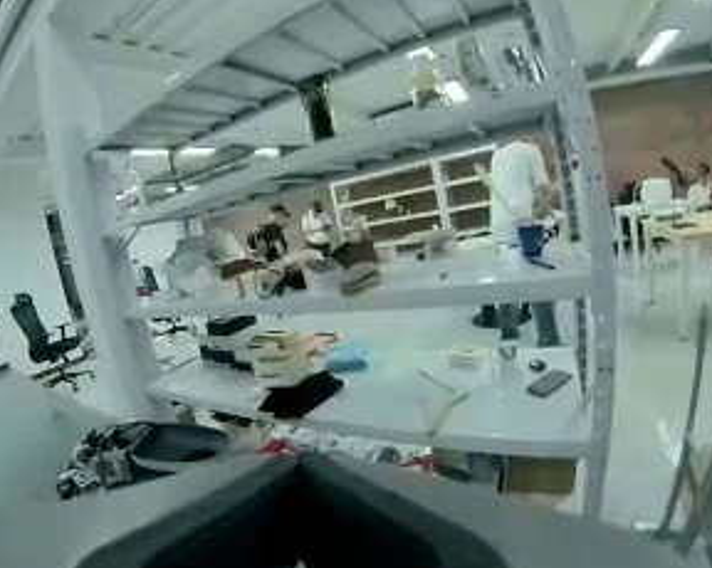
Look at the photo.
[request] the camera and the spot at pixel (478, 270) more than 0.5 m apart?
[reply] yes
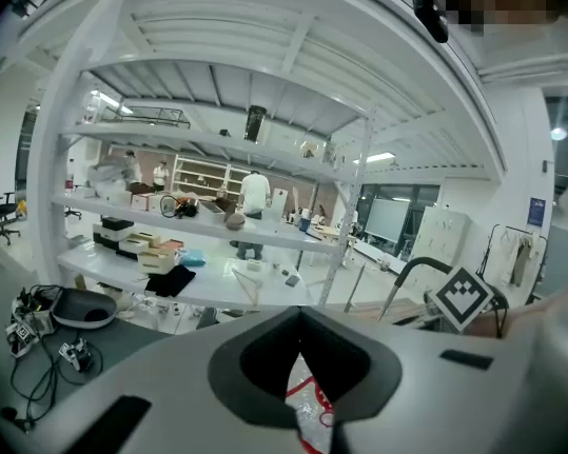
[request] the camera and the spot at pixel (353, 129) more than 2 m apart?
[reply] yes
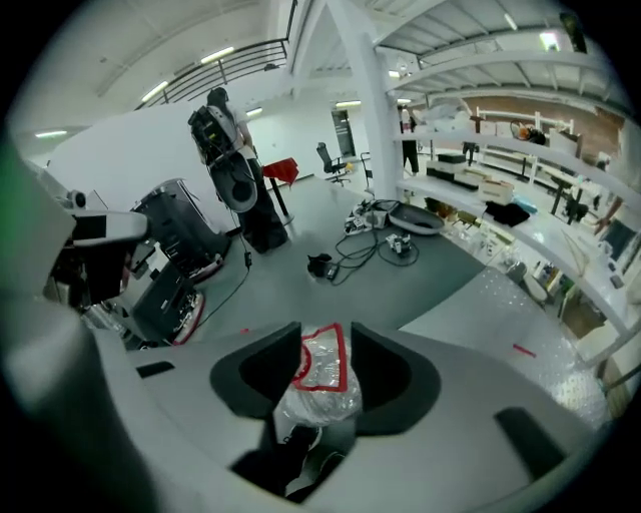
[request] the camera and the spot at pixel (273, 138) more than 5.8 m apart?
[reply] no
